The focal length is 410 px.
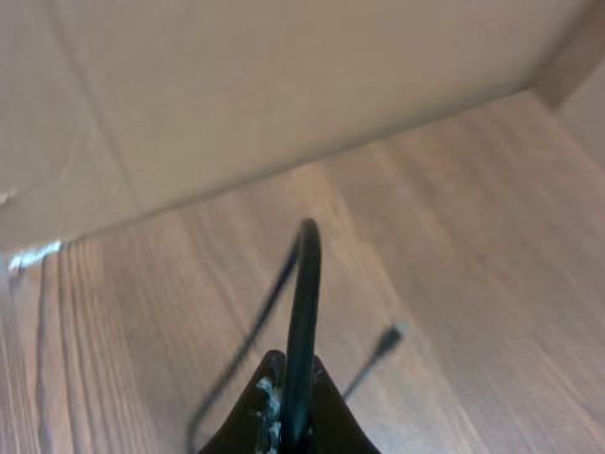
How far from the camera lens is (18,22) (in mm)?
242

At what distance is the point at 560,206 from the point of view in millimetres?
547

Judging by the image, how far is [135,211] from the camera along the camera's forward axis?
0.463 m

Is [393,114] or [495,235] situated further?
[393,114]

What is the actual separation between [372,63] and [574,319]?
37.2cm

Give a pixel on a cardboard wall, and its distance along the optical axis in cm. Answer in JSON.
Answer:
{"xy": [208, 102], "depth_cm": 38.0}

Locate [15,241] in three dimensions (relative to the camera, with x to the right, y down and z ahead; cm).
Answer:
(-29.9, 1.5, 41.9)

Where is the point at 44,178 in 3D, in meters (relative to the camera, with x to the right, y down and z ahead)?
(-0.230, -0.043, 0.361)

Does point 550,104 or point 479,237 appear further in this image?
point 550,104

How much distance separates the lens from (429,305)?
1.519 feet

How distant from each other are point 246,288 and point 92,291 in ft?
0.537

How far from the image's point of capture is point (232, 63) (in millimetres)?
355

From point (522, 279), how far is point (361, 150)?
256 millimetres

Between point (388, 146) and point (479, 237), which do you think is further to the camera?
point (388, 146)

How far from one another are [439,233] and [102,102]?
0.392 m

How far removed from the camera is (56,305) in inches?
16.67

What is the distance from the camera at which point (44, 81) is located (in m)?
0.283

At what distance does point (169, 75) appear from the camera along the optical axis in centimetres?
33.2
